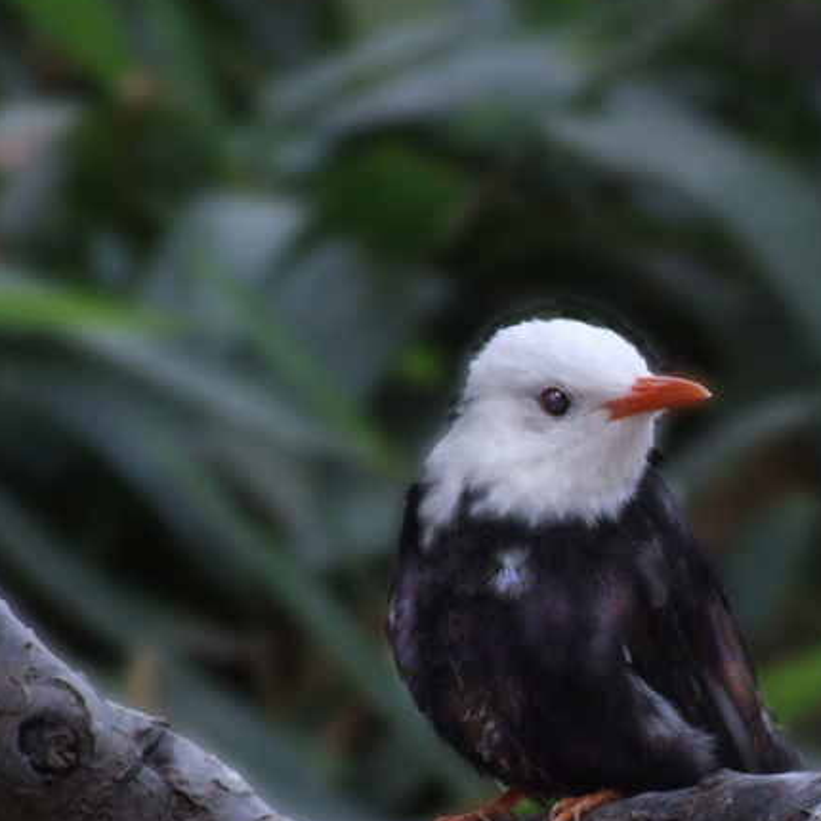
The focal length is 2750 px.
- What is the true 3D distance from the bird @ (569, 589) to pixel (606, 621)?
- About 13 mm.
- Depth reading at the bird @ (569, 589)?
- Its depth is about 731 mm.
- Estimate the distance between the camera and pixel (537, 617).
- Its depth is about 729 mm.
- Let me know the depth of pixel (606, 621).
- Its depth is about 731 mm.
- How far from the camera would you say pixel (585, 480) is?
- That's 742 mm.
- the depth at pixel (58, 749)?
- That's 720 mm.
